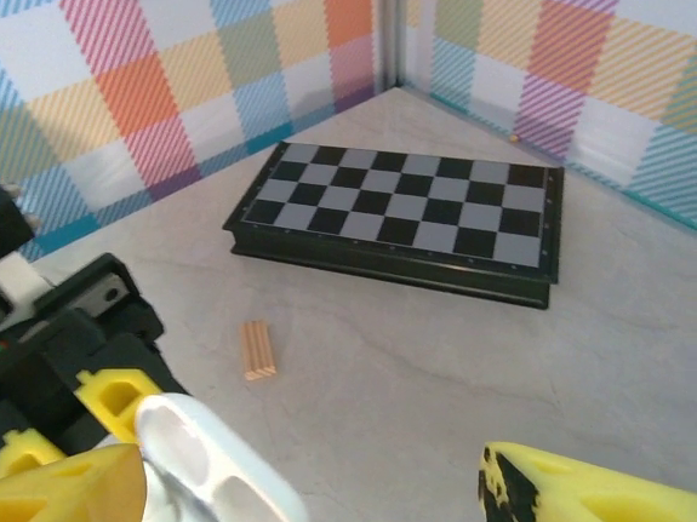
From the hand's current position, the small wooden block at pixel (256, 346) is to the left.
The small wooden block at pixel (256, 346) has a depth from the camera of 47 cm.
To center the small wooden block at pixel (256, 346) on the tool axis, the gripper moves 5 cm left and 19 cm down.
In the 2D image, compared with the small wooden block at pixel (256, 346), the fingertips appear lower.
